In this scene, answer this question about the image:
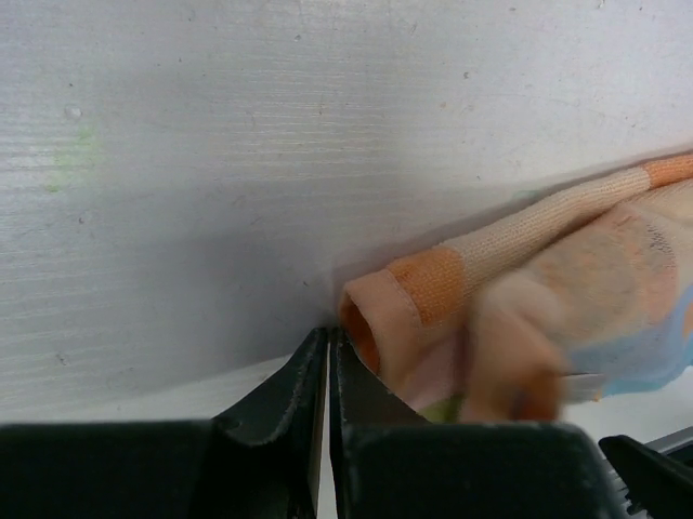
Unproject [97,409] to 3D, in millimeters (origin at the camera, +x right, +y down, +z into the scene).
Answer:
(-80, 46, 130)

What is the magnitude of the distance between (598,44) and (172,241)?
0.141m

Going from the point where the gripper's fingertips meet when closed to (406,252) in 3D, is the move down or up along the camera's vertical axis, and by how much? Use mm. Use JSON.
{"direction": "up", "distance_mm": 28}

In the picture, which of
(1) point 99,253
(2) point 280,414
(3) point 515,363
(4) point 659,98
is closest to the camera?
(2) point 280,414

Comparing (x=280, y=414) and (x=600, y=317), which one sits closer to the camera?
(x=280, y=414)

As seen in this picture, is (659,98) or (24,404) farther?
(659,98)

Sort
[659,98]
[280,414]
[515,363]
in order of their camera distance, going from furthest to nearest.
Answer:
[659,98], [515,363], [280,414]

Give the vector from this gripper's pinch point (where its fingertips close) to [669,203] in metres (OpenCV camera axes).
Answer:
(0.124, -0.046, 0.005)

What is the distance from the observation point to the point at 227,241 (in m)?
0.118

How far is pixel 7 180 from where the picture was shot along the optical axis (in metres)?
0.092

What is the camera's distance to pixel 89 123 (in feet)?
0.302

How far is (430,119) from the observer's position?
12.2cm

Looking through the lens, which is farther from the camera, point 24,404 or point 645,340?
point 645,340

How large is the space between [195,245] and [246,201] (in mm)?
19

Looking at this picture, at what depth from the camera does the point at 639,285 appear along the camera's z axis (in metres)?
0.138

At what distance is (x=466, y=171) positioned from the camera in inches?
5.35

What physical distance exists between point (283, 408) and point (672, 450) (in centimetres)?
43.3

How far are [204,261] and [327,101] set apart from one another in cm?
5.5

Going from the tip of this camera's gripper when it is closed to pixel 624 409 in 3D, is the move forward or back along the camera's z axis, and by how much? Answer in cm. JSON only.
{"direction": "forward", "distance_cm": 13.9}

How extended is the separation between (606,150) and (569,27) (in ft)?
0.170

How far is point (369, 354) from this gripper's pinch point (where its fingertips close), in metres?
0.021

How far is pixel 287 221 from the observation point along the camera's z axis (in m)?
0.122

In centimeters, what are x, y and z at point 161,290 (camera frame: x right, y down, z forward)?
(-5.4, 0.8, 11.8)

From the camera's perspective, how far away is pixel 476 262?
134mm

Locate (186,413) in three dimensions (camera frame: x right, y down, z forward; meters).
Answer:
(-0.057, 0.052, 0.144)

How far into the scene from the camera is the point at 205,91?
0.319 feet

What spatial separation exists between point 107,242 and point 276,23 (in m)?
0.068
